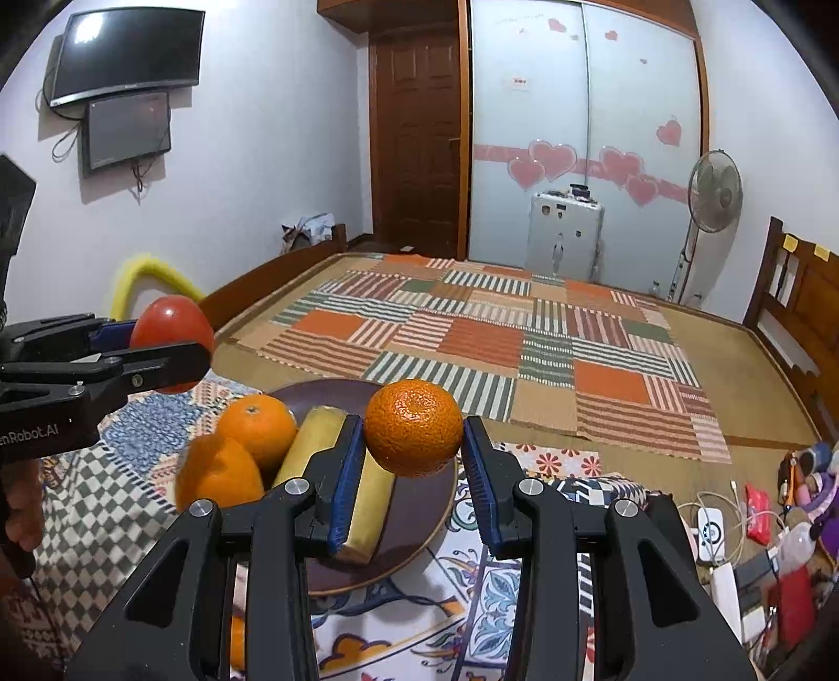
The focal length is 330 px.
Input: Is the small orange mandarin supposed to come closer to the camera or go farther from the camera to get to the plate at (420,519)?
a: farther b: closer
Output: a
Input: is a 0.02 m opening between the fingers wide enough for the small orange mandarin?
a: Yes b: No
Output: b
